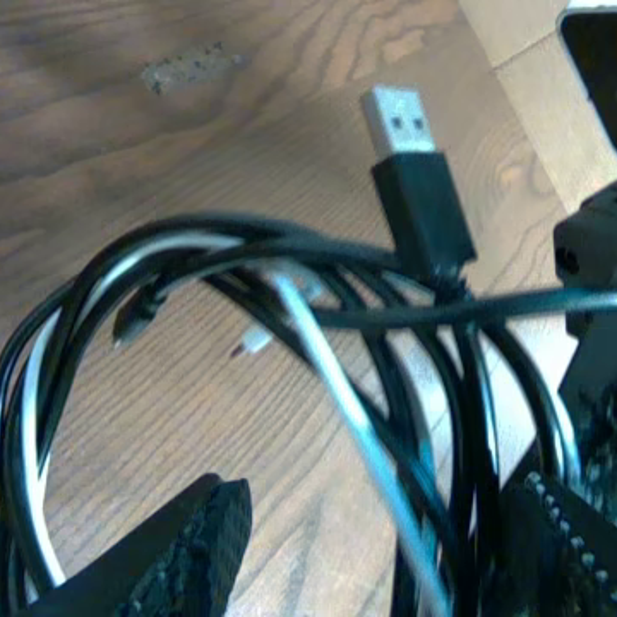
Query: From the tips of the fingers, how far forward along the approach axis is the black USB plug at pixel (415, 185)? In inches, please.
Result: 0.9 in.
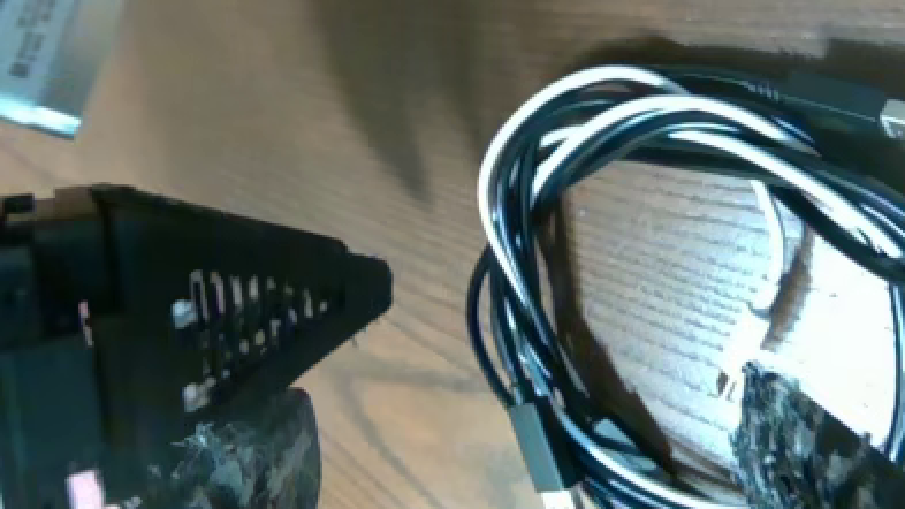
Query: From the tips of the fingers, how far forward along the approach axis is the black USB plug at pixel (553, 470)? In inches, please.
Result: 3.8 in.
